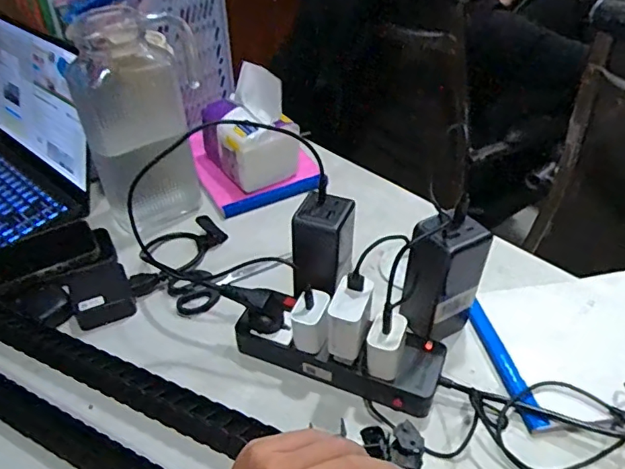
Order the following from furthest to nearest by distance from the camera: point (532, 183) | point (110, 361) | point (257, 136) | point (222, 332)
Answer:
1. point (532, 183)
2. point (257, 136)
3. point (222, 332)
4. point (110, 361)

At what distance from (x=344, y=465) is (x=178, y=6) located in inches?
27.31

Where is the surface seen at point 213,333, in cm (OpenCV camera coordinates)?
(-10.8, 10.8, 55.1)

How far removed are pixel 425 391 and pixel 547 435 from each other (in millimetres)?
113

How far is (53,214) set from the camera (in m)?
0.707

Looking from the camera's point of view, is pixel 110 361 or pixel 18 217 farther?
pixel 18 217

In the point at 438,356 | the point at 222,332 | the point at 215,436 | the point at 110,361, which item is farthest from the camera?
the point at 222,332

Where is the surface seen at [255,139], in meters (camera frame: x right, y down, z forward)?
(-0.078, -0.126, 0.698)

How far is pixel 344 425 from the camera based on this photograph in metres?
0.461

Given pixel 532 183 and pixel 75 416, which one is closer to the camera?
pixel 75 416

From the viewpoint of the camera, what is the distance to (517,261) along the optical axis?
65.0cm

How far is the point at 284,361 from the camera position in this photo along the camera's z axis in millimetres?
511

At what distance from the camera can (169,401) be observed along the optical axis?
395mm

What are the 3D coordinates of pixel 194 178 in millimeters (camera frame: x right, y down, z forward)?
(-169, -79, 734)

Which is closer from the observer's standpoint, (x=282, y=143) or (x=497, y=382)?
(x=497, y=382)

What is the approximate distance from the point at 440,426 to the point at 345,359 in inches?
4.02

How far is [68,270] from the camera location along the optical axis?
614 millimetres

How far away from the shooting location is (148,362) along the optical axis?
529 mm

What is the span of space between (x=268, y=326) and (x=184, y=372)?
100mm

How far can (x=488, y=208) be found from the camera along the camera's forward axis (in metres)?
1.235

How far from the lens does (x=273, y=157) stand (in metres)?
0.741

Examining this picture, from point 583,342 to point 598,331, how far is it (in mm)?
21

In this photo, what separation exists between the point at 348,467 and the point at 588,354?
0.337 meters
